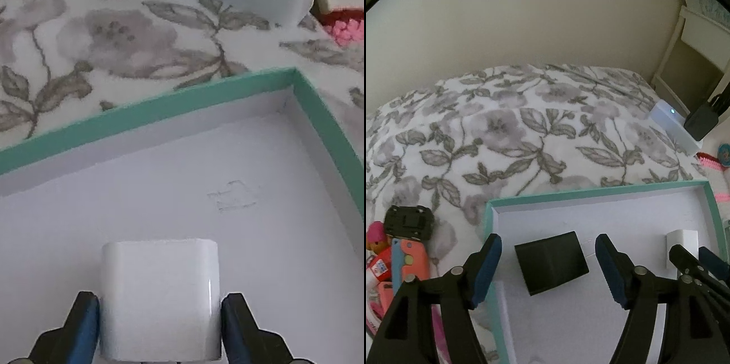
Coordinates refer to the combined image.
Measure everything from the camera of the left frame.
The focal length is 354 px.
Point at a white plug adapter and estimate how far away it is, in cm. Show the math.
Location: (159, 300)
Endpoints: (100, 323), (220, 319)
Span in pixels = sqrt((220 - 100)^2 + (323 - 319)^2) = 120 px
Physical span: about 3.9 cm
Depth = focal length * physical span / span in pixels = 354 * 3.9 / 120 = 11.5 cm
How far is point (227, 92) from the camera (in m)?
0.15
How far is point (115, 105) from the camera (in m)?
0.18
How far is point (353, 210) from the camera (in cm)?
13.3
